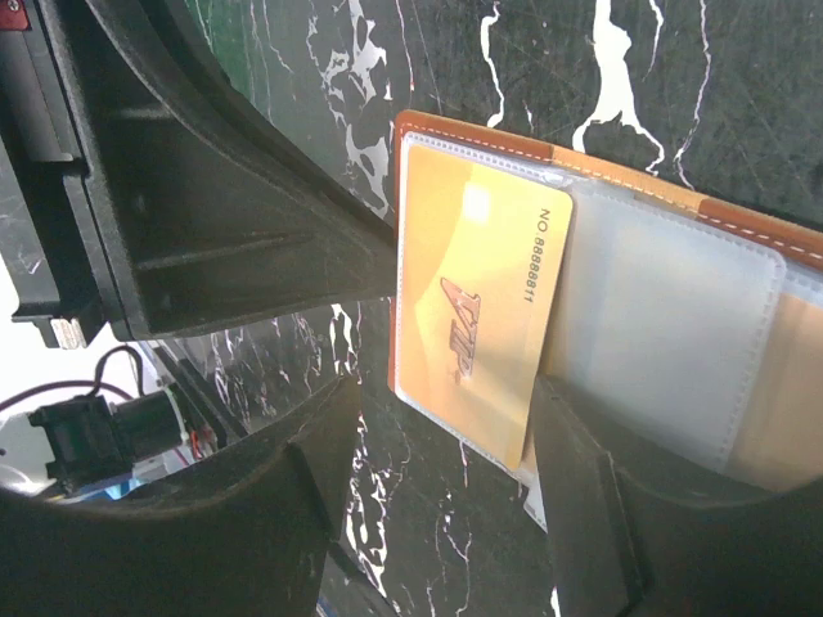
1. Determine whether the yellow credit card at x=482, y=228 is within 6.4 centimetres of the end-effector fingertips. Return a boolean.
True
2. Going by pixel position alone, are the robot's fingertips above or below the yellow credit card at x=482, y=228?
Below
